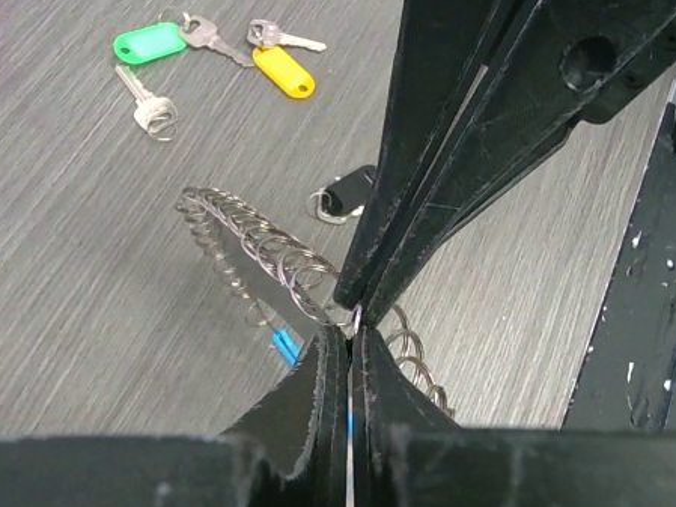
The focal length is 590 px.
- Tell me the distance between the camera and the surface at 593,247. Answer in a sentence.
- In camera coordinates, the surface at 593,247 has a depth of 39.2 cm.
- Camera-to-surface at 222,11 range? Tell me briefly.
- The surface at 222,11 sits 40.2 cm from the camera.
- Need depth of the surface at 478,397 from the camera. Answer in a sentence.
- The distance from the camera to the surface at 478,397 is 34.2 cm.
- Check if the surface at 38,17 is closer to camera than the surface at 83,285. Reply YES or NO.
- NO
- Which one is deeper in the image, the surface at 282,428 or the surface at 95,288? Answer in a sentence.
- Comparing how far the surface at 95,288 and the surface at 282,428 are from the camera, the farther is the surface at 95,288.
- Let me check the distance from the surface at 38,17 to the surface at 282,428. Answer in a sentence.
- The distance from the surface at 38,17 to the surface at 282,428 is 38.5 cm.
